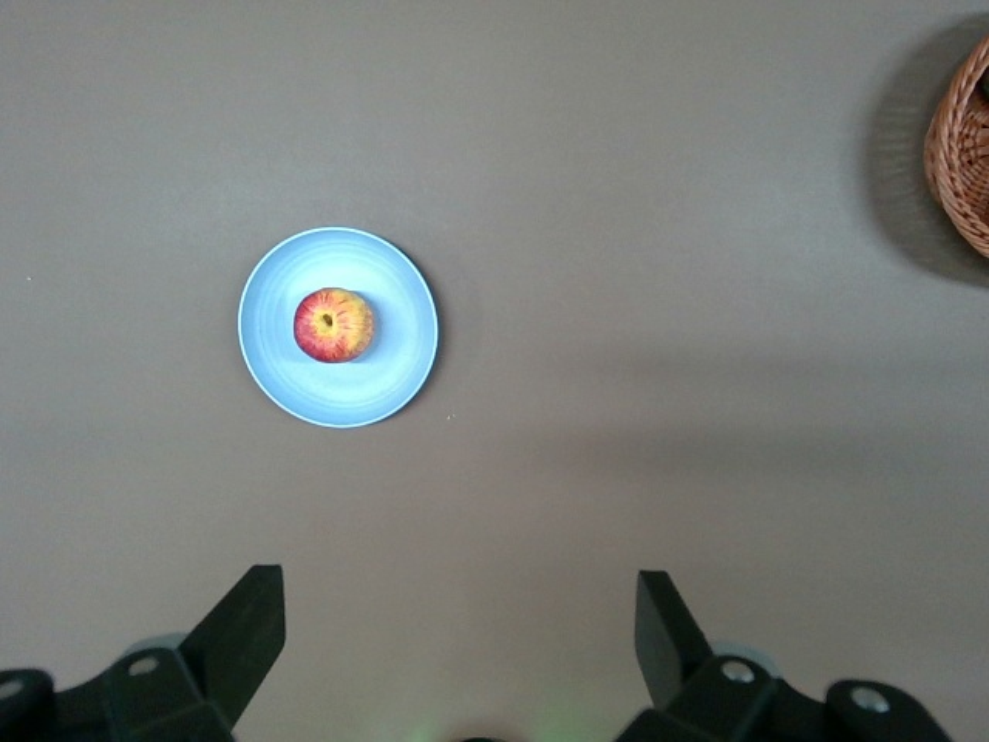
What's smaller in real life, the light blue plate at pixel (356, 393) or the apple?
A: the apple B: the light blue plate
A
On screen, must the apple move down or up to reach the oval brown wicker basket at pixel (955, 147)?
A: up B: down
A
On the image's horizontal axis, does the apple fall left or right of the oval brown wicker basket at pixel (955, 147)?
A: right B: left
B
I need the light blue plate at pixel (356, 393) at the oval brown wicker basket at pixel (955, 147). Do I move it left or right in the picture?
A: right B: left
A
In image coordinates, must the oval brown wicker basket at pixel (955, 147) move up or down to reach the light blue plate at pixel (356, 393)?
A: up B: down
B
